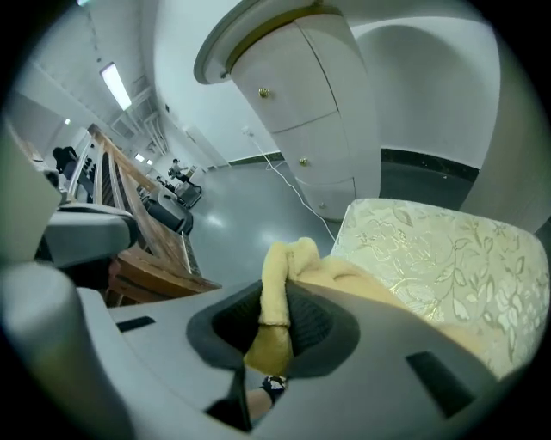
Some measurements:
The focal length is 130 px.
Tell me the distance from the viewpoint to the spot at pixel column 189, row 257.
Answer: 107.0 cm
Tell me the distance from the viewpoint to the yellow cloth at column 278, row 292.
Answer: 9.2 cm
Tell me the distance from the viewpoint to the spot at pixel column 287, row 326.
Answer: 8.5 cm
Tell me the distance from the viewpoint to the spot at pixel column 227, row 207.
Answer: 140.9 cm
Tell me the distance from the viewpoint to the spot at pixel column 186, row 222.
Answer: 156.6 cm
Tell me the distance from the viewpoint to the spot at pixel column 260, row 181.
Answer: 133.1 cm
